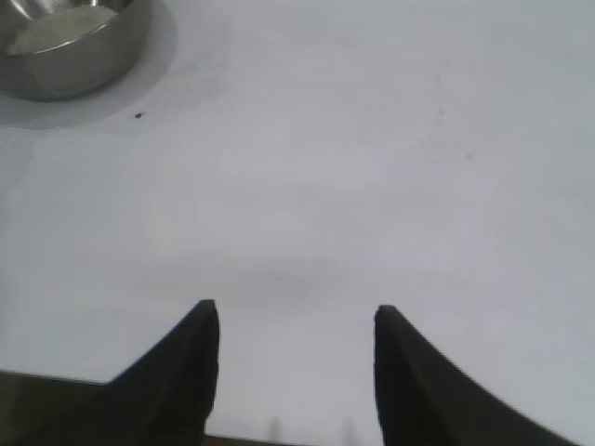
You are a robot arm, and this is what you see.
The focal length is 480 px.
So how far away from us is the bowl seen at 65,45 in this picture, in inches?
Approximately 13.7 in.

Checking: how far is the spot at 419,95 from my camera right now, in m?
Approximately 0.409 m.

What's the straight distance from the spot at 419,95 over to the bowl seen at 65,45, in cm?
Approximately 27.9 cm.

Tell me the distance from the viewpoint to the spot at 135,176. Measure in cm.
Approximately 37.4 cm.

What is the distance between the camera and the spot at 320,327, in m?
Approximately 0.315 m.

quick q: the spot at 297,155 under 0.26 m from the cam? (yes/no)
No.

